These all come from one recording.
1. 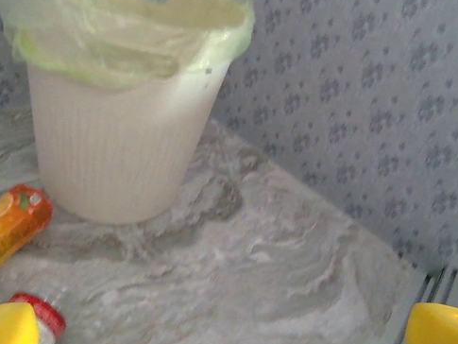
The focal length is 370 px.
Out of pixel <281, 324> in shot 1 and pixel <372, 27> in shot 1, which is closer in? pixel <281, 324> in shot 1
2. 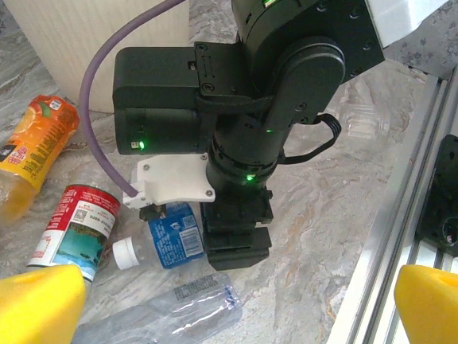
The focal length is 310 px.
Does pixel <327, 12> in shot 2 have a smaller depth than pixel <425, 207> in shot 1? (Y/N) Y
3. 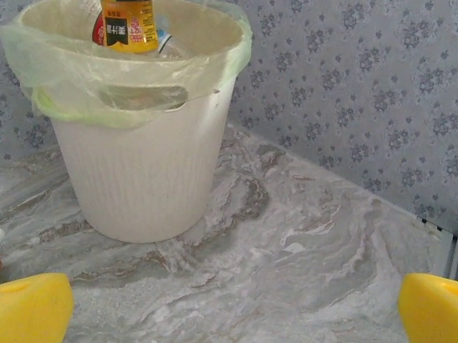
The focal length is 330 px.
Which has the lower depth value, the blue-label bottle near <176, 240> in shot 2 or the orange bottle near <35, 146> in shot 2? blue-label bottle
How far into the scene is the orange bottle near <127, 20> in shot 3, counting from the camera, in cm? 34.9
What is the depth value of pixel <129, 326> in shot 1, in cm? 42.1
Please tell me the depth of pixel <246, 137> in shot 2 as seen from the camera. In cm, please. 21.0
